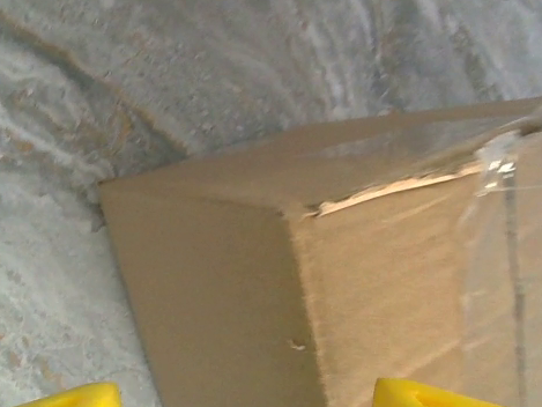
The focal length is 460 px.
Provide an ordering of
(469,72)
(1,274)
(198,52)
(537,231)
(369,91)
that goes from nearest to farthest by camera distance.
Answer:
1. (537,231)
2. (1,274)
3. (198,52)
4. (369,91)
5. (469,72)

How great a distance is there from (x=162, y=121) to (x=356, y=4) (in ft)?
0.57

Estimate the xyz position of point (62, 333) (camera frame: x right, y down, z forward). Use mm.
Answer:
(-105, 66, 218)

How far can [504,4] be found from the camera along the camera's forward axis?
1.461 feet

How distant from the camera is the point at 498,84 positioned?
0.45 meters

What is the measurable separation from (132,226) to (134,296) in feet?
0.16

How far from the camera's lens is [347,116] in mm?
331

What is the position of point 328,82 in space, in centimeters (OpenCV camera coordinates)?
(3.9, -8.2, 31.9)

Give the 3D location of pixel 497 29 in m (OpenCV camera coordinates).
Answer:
(0.208, -0.159, 0.441)

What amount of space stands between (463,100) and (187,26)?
0.27 meters

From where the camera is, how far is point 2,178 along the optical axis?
201 mm

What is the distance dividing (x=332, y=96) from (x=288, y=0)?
6.8cm

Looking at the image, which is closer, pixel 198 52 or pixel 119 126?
pixel 119 126

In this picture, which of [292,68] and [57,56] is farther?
[292,68]

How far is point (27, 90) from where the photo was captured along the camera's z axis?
0.21 m

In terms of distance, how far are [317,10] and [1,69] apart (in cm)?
19.9

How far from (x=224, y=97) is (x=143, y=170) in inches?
2.63

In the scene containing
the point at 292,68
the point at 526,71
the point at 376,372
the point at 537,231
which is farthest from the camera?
the point at 526,71

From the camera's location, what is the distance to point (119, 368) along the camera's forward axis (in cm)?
23.7

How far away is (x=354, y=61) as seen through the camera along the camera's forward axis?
33.3 cm

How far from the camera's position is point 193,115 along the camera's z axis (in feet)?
0.85

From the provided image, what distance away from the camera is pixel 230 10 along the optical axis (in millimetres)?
270

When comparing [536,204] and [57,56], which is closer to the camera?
[536,204]
